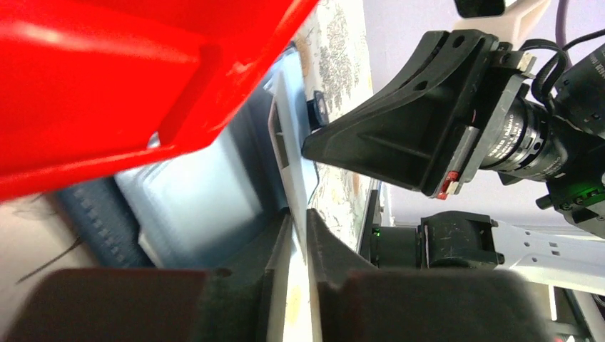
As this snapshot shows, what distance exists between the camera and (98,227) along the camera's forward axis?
0.075m

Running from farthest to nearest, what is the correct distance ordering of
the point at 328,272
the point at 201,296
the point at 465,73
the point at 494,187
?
the point at 494,187
the point at 465,73
the point at 328,272
the point at 201,296

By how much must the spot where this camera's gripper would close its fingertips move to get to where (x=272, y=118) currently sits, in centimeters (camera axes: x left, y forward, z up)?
(1.2, -1.4, 4.3)

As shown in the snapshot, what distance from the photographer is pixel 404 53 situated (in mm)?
565

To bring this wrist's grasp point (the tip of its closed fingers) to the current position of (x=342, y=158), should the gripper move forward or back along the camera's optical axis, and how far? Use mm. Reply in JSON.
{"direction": "forward", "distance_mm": 47}

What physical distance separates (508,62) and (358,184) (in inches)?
9.86

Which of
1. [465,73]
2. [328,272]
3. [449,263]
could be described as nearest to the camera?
[328,272]

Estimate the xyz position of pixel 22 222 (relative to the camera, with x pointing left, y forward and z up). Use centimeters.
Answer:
(5.9, 6.4, -1.0)

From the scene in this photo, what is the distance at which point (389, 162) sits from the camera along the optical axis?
20.3 centimetres

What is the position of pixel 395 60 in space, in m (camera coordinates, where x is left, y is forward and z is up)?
(-0.172, 0.576, 0.215)

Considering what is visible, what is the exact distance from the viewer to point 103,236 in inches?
2.98

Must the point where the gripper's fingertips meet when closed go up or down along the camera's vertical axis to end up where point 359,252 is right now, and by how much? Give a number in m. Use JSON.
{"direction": "down", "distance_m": 0.081}

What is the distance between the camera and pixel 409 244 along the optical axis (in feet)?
1.308

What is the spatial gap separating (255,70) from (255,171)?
0.266ft

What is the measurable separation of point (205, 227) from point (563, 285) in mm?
437

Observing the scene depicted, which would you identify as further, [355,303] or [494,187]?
[494,187]

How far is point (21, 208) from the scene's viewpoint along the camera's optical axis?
0.209 ft

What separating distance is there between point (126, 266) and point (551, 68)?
0.274 meters

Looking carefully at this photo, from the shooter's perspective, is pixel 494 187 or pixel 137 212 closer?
pixel 137 212

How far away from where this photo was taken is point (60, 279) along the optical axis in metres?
0.033

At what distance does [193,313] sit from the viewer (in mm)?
30

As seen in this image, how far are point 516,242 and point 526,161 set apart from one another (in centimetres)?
19.3

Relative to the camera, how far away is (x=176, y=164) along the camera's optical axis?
0.306 ft

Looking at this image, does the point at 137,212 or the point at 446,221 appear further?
the point at 446,221

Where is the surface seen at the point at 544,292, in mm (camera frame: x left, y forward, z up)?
(-684, 865, -338)

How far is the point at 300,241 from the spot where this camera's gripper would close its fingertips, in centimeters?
1.5

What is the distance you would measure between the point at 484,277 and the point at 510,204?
753 millimetres
